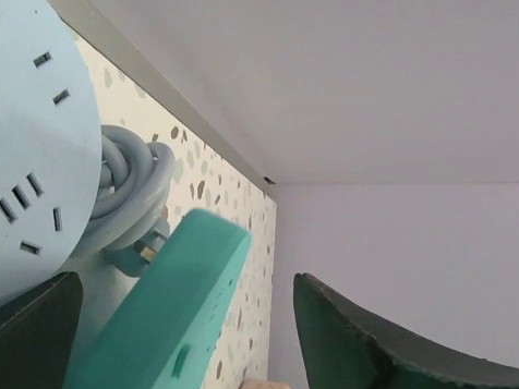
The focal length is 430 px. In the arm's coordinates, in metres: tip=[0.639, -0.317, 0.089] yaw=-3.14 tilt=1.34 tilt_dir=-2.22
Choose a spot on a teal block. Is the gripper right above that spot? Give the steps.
Teal block: at (159, 352)
Spot straight below the gripper: (103, 278)
Offset right in the image ≈ 0.006 m
Offset up in the image ≈ -0.026 m
Image right, in the arm's axes = (cos(yaw), sin(yaw)) = (cos(-3.14), sin(-3.14)) = (-1.000, -0.002)
Image up, in the arm's axes = (-sin(yaw), cos(yaw)) = (0.002, -1.000)
Move = offset right × image right + offset up × image up = 0.006 × (-1.000, -0.002) + (-0.026) × (0.002, -1.000) = (-0.006, 0.026) m
New position = tip + move = (0.639, -0.317) + (-0.006, 0.026) = (0.633, -0.291) m
Length of the move = √((-0.006)² + 0.026²) = 0.027 m
Lined up (within 0.02 m)? 0.027 ≥ 0.02, so no
